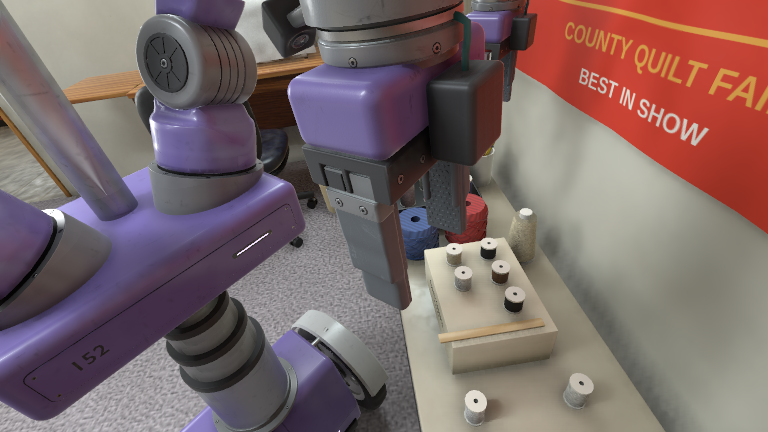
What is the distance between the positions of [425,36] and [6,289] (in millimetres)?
467

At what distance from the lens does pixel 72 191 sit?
2492 mm

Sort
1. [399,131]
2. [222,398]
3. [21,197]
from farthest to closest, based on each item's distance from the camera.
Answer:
[21,197]
[222,398]
[399,131]

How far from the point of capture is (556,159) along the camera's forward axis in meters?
0.658

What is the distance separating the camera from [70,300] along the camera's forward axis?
376 mm

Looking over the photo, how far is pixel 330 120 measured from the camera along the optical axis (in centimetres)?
13.6

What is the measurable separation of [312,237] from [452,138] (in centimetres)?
174.8

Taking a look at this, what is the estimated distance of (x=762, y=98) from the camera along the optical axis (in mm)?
297

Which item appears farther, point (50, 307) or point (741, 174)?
point (50, 307)

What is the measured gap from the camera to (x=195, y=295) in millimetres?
450

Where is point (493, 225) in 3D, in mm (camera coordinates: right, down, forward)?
(245, 21, 781)

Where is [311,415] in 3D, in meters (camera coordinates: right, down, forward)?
(-0.175, 0.482, 0.844)

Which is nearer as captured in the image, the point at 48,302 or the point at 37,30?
the point at 48,302

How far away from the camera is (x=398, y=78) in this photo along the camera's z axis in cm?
12.7

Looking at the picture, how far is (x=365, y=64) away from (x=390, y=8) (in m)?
0.022

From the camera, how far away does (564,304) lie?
602mm

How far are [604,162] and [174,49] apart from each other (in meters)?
0.603

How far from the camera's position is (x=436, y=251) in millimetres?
632

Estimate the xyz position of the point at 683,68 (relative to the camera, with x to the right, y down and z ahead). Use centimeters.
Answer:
(30.7, -15.1, 35.8)

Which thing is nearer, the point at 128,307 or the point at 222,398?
the point at 128,307

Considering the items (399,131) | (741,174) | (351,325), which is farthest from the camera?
(351,325)

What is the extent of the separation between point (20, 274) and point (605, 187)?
0.733 meters

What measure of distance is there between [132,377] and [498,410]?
142.7 cm
